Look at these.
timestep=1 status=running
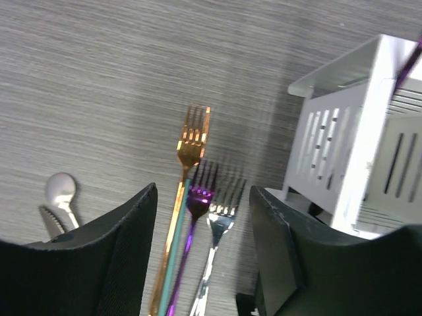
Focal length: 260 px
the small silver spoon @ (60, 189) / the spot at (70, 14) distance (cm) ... 16
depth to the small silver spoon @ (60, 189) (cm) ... 24
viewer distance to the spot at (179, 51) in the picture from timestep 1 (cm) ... 24
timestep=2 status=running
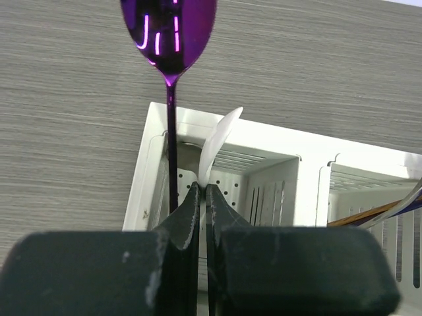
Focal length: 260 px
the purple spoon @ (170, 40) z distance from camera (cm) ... 11
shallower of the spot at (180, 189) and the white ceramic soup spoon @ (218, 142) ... white ceramic soup spoon @ (218, 142)
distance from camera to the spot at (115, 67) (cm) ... 27
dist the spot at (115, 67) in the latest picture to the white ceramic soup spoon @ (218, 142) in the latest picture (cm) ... 20
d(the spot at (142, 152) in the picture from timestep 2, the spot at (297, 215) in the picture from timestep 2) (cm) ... 9
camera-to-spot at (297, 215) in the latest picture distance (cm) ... 13
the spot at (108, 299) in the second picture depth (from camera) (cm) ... 3
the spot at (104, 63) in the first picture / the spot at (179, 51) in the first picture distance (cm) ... 7
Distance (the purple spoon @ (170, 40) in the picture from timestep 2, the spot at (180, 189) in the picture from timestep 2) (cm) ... 16
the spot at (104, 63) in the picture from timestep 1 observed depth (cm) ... 24
